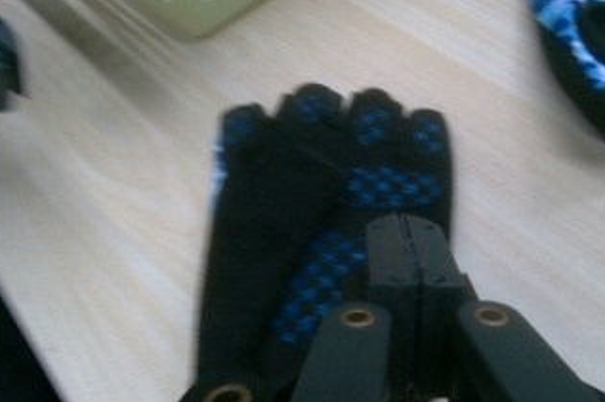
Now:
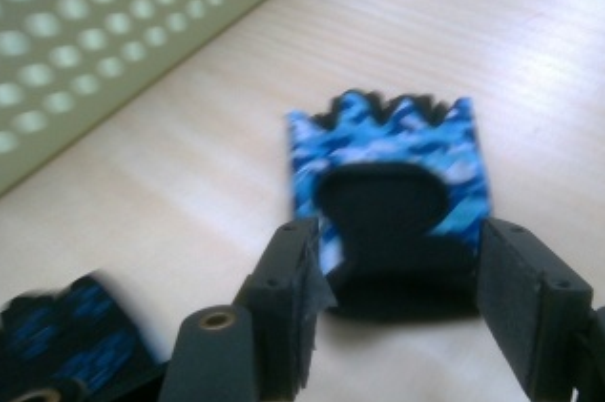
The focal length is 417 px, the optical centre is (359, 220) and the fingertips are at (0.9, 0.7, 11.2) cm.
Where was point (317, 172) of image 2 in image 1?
[578, 2]
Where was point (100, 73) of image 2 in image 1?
out of view
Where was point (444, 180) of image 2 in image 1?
out of view
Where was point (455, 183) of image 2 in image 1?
out of view
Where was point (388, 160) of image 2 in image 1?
out of view
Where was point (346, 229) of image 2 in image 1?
out of view
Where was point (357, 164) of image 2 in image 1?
out of view
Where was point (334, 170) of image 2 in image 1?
[594, 3]
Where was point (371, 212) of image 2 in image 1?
out of view
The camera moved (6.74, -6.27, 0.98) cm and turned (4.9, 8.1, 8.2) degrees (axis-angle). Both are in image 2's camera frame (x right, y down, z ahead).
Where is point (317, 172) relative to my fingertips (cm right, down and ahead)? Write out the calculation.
Match in image 1: (578, 2)
Lens distortion: small
Corrected for the turn = (578, 2) rotated by (-4.9, -8.1, -8.2) degrees = (474, 34)
Disparity in x = 474 − 317 = 157 px
Pixels from centre = 474 − 359 = 115 px
Depth = (focal length × move right − pixels from centre × move ahead) ÷ disparity = (417 × 6.74 − 115 × 0.98) ÷ 157 = (2810.58 − 112.7) ÷ 157 = 2697.88 ÷ 157 = 17.2 cm
Right of the camera = (x − centre x) × depth ÷ focal length = (317 − 359) × 17.2 ÷ 417 = -1.7 cm
Down from the camera = (y − centre y) × depth ÷ focal length = (172 − 220) × 17.2 ÷ 417 = -2.0 cm
From the fingertips = (right, down, depth) − fingertips = (-1.7, -2.0, 17.2) − (0.9, 0.7, 11.2) = (-2.6, -2.7, 6.0) cm
Between the fingers? no
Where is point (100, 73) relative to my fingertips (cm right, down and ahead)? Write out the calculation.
Match in image 1: out of view, so can't triangulate
Estimated depth ≈ 20.5 cm
Right of the camera ≈ -12.9 cm
Down from the camera ≈ -7.4 cm
From the fingertips = (right, down, depth) − fingertips = (-12.9, -7.4, 20.5) − (0.9, 0.7, 11.2) = (-13.8, -8.1, 9.3) cm
Between the fingers? no
